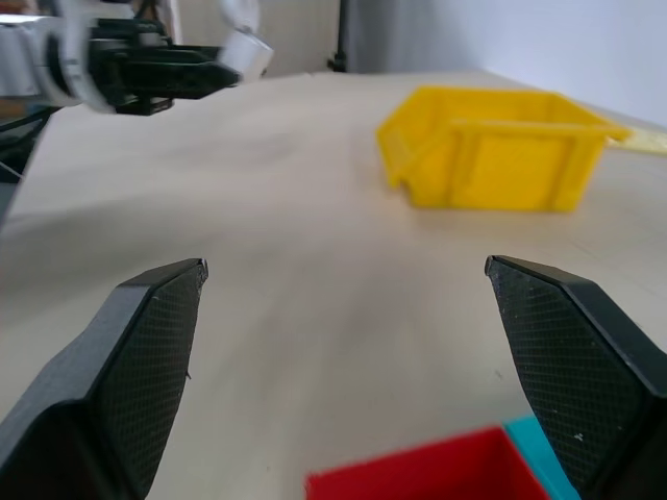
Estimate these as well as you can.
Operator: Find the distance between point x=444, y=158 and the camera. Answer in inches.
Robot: It's roughly 13.5 inches from the lens.
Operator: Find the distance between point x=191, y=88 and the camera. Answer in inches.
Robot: It's roughly 11.6 inches from the lens.
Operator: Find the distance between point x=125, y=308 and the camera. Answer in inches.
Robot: It's roughly 2.7 inches from the lens.
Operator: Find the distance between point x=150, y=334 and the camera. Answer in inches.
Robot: It's roughly 2.7 inches from the lens.
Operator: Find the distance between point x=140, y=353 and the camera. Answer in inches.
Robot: It's roughly 2.6 inches from the lens.
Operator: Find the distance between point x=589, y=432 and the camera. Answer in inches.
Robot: It's roughly 2.6 inches from the lens.
